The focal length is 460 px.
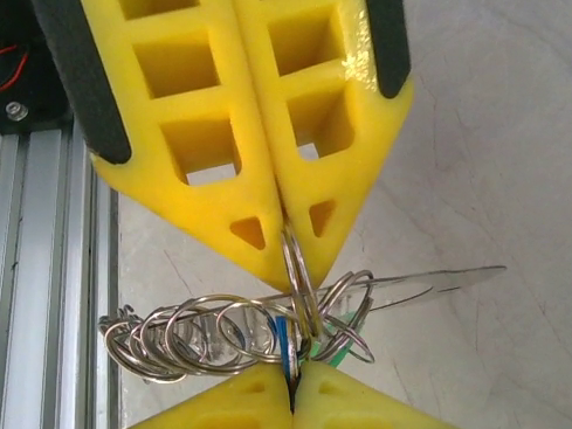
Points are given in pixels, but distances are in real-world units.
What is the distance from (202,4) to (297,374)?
2.49 inches

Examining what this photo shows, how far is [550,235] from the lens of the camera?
29.9 centimetres

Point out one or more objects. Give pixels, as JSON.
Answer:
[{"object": "keyring", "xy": [208, 334]}, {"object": "green key", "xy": [339, 357]}, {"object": "blue key", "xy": [283, 341]}]

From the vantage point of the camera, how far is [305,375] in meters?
0.083

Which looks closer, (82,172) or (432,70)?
(82,172)

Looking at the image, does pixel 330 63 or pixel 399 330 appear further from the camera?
pixel 399 330

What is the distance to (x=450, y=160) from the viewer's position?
0.323 metres

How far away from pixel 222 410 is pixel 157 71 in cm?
5.3

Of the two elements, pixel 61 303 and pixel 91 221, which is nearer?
pixel 61 303

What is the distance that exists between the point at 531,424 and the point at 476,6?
326mm

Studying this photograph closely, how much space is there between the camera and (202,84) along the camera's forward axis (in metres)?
0.076

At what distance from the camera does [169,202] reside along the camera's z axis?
0.232 feet

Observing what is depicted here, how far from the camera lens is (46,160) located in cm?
31.6

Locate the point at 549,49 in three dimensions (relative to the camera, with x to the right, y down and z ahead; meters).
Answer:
(0.213, -0.134, 0.370)

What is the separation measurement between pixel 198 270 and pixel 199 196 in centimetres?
21.9

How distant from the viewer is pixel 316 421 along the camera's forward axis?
6.8cm

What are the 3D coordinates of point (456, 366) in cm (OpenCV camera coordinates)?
(9.8, 8.7, 26.3)

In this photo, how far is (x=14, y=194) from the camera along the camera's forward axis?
305mm
